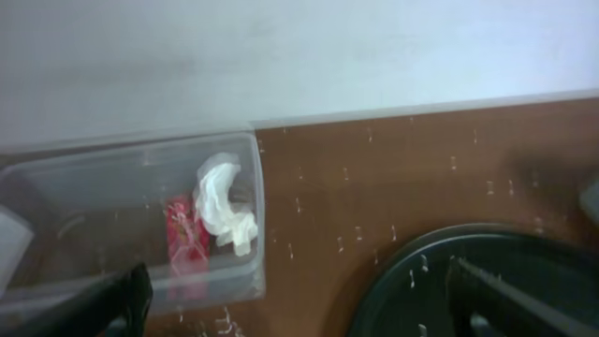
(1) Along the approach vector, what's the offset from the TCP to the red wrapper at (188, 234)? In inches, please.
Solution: 9
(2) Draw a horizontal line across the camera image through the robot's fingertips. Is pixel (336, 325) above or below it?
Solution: below
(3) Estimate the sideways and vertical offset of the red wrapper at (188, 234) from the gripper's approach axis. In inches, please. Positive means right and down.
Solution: (-6, 7)
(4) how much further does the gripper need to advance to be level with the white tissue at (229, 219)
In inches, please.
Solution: 9
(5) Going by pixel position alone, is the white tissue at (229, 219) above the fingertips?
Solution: yes
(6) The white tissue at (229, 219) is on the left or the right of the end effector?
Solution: left
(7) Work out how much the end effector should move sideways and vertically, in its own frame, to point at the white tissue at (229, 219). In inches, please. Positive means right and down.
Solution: (-3, 6)
